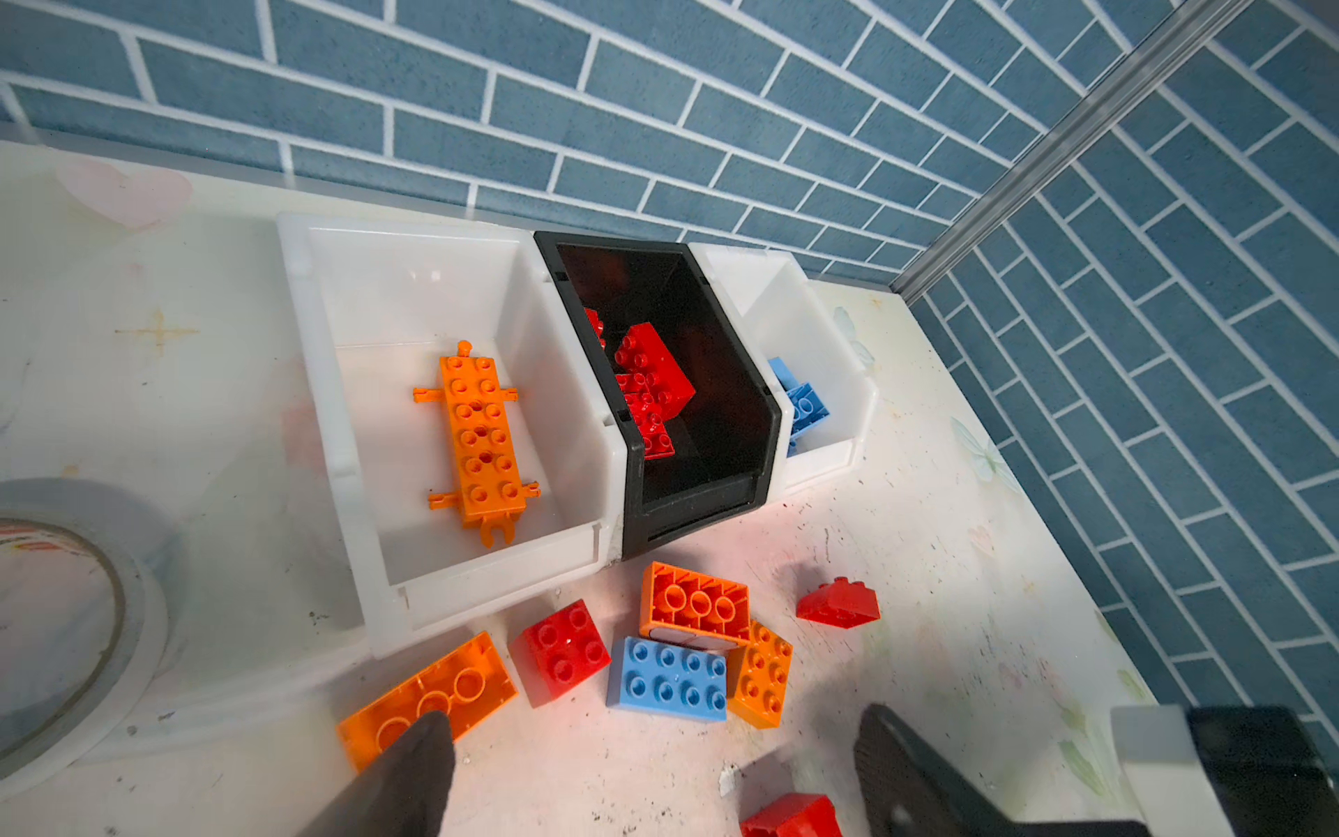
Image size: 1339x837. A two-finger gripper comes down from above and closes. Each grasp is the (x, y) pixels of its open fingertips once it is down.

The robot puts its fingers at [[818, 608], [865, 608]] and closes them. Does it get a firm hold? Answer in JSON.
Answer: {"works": false, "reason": "finger_hits_object"}

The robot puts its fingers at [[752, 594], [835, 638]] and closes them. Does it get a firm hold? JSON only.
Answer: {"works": false, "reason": "slips"}

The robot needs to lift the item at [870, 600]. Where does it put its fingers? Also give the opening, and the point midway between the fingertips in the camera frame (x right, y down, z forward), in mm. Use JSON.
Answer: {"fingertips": [[822, 572], [832, 638]], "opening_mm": 45, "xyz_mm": [126, 106, 340]}

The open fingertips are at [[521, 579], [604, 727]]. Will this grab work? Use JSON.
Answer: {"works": false, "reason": "blocked"}

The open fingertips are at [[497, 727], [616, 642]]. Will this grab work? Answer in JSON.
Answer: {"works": true}

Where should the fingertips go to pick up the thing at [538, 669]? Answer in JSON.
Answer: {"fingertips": [[488, 693], [601, 618]]}

